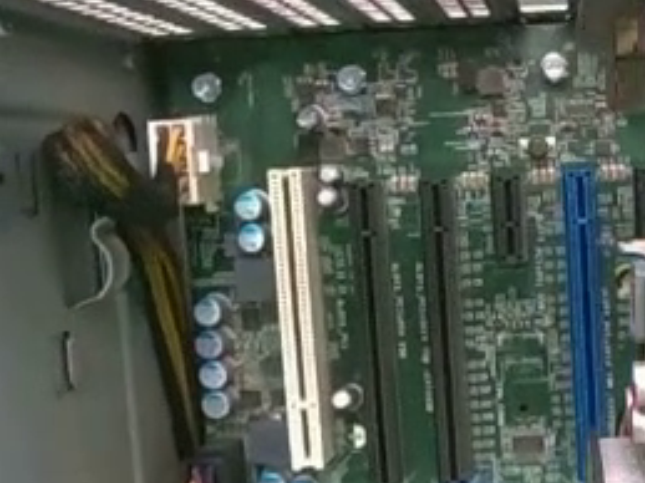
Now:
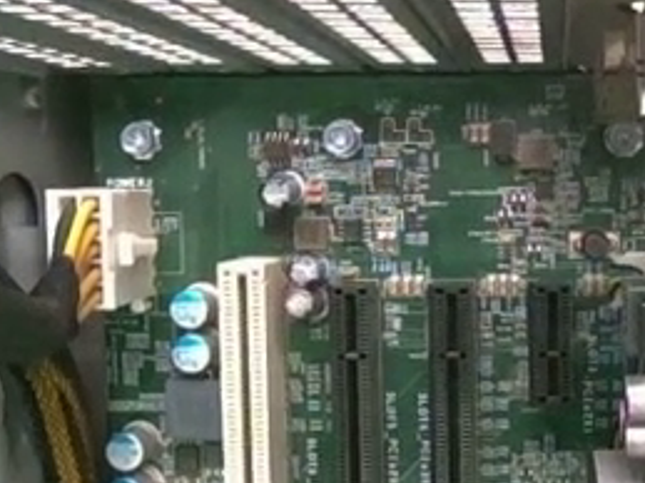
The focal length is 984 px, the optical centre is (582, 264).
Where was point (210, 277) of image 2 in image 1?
[261, 183]
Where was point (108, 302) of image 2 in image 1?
[193, 198]
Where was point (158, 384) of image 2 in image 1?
[227, 265]
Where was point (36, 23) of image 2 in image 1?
[151, 1]
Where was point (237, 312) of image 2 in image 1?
[283, 205]
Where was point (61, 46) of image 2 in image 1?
[163, 17]
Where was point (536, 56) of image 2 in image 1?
[483, 10]
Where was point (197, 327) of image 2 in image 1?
[255, 219]
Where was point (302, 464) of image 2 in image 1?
[334, 318]
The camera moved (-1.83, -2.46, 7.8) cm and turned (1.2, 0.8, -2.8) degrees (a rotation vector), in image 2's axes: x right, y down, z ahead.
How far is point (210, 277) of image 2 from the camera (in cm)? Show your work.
In image 1: (261, 183)
Lens distortion: small
With the camera's turn undone = (261, 183) rotated by (-1.2, -0.8, 2.8) degrees = (250, 187)
Disparity in y = 187 - 277 = -90 px
Pixels from centre = 187 - 264 = -77 px
Depth = (focal length * move down - pixels from centre * move ahead) / disparity = (984 * (-2.46) - (-77) * 7.8) / (-90) = (-2420.64 - (-600.6)) / (-90) = -1820.04 / (-90) = 20.2 cm
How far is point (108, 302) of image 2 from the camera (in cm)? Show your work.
In image 1: (193, 198)
Lens distortion: small
With the camera's turn undone = (193, 198) rotated by (-1.2, -0.8, 2.8) degrees = (181, 199)
Disparity in y = 199 - 302 = -103 px
Pixels from centre = 199 - 264 = -65 px
Depth = (focal length * move down - pixels from centre * move ahead) / disparity = (984 * (-2.46) - (-65) * 7.8) / (-103) = (-2420.64 - (-507)) / (-103) = -1913.64 / (-103) = 18.6 cm
